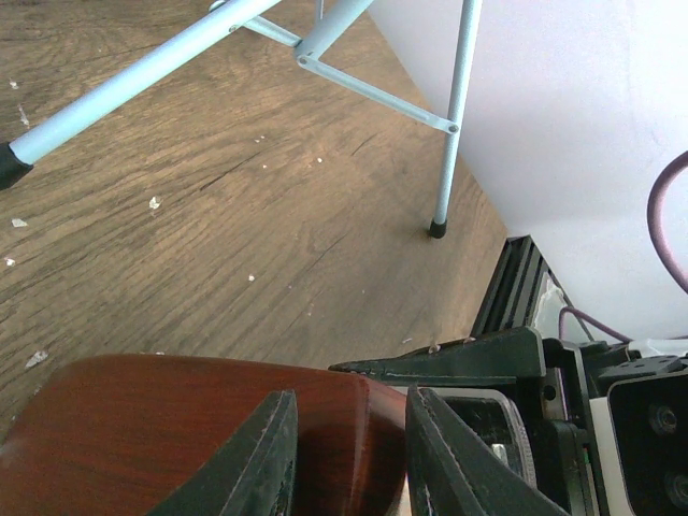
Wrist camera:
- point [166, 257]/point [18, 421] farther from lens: point [166, 257]
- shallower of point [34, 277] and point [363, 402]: point [363, 402]
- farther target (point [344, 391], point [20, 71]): point [20, 71]
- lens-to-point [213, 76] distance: 35.8 centimetres
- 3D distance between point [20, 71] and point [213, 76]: 14.0 centimetres
